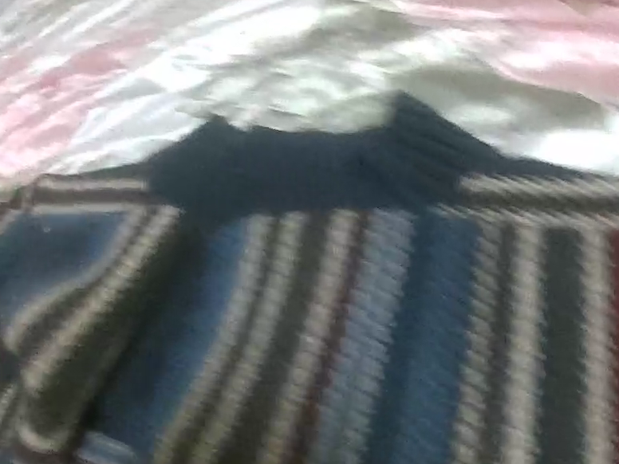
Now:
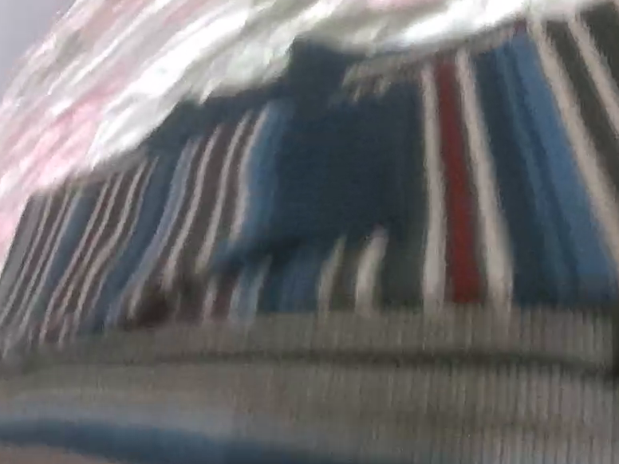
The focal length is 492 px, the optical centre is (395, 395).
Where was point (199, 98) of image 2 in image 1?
[235, 121]
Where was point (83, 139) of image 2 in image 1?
[68, 121]
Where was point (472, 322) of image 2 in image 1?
out of view
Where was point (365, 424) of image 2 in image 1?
out of view
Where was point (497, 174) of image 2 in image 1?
out of view
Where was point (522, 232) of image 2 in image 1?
out of view
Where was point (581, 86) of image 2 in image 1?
out of view
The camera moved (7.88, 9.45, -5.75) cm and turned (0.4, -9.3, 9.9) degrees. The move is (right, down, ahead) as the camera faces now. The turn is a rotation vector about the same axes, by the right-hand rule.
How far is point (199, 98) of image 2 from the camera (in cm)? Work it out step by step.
Match in image 1: (235, 121)
Lens distortion: too large to triangulate
Depth by eye ~ 31.8 cm
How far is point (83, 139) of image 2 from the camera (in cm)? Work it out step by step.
Match in image 1: (68, 121)
Lens distortion: too large to triangulate
Depth by eye ~ 38.4 cm
